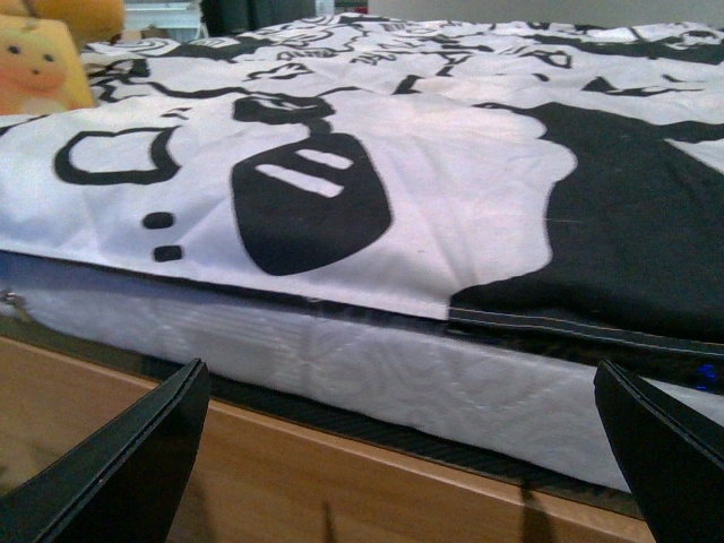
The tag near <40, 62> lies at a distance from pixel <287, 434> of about 0.29 m.
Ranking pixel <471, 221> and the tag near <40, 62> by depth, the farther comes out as the tag near <40, 62>.
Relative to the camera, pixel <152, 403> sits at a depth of 0.08 m.
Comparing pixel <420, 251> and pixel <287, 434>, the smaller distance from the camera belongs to pixel <420, 251>.
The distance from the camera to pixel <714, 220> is 0.17 m.
